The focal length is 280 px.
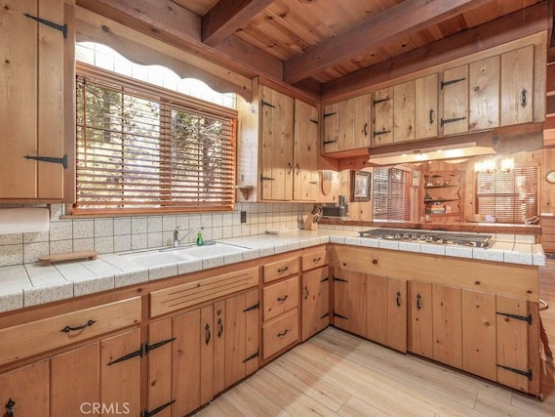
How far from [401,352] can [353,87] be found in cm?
246

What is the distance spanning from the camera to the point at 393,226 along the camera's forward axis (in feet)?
9.37

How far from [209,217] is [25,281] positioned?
134cm

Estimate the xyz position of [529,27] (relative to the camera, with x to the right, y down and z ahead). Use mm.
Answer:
(1708, -1228, 1956)

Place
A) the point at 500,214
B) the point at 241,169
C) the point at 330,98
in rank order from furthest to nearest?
the point at 500,214
the point at 330,98
the point at 241,169

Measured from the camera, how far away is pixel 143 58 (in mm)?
1726

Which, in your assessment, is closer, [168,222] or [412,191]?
[168,222]

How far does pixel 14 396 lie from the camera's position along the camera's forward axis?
1.00 m

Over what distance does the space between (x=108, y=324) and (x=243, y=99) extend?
2.00 m

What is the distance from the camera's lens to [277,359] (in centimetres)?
218

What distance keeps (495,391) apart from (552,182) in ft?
21.7

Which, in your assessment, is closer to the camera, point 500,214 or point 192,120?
point 192,120

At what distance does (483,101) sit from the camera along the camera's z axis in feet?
7.12

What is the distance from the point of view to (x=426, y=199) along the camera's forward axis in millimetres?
3367

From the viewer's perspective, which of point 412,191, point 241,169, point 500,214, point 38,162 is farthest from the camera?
point 500,214

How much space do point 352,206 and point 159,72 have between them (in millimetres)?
2502

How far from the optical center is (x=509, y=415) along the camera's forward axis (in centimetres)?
167

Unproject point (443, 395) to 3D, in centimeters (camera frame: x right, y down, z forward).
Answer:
(107, 121, 183)

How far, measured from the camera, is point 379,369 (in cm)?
210

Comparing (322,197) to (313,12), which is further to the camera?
(322,197)

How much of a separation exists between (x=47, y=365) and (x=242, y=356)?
111cm

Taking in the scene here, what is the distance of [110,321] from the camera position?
1240mm

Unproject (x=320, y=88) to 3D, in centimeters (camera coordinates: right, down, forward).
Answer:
(47, -133, 307)
